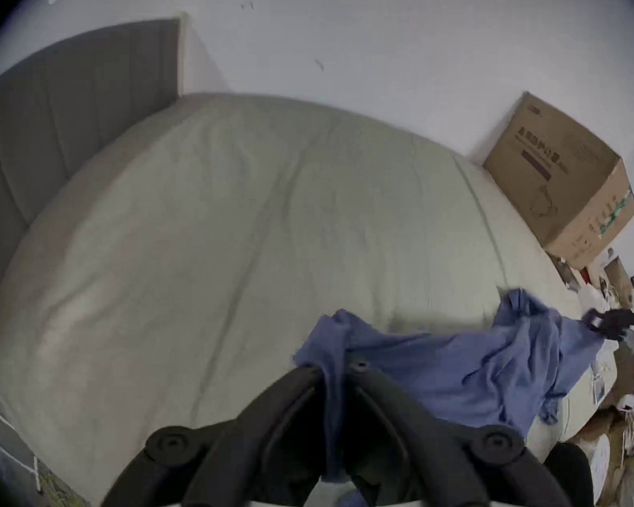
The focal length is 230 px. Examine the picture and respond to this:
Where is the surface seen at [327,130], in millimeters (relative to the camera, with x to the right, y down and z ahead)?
(25, -368, 616)

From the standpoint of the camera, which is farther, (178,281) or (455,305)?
(455,305)

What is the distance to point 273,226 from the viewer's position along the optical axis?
325 millimetres

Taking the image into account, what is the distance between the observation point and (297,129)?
0.58 m

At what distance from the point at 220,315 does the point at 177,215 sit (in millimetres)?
181

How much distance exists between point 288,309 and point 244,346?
6.4 cm

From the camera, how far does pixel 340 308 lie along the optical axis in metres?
0.27

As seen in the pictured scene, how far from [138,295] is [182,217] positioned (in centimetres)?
13.7

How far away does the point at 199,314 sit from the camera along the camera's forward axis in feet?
0.74

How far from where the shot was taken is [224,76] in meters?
0.71

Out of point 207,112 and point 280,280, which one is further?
point 207,112

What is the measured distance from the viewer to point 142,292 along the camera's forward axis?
0.22 metres

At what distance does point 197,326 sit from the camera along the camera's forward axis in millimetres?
219

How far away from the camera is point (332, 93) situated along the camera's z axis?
77.8 centimetres

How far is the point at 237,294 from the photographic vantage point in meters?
0.25

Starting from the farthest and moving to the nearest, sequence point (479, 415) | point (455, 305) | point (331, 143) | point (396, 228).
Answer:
point (331, 143)
point (396, 228)
point (455, 305)
point (479, 415)

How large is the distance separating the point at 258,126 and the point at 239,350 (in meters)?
0.57

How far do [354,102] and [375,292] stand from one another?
0.85m

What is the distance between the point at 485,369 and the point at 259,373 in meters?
0.28

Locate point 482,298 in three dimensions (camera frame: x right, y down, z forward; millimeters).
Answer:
(287, 78, 321)

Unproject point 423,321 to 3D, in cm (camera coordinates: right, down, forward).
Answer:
(14.3, 9.2, 27.3)

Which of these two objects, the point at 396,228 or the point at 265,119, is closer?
the point at 396,228

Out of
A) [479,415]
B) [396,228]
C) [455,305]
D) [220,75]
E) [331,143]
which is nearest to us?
[479,415]
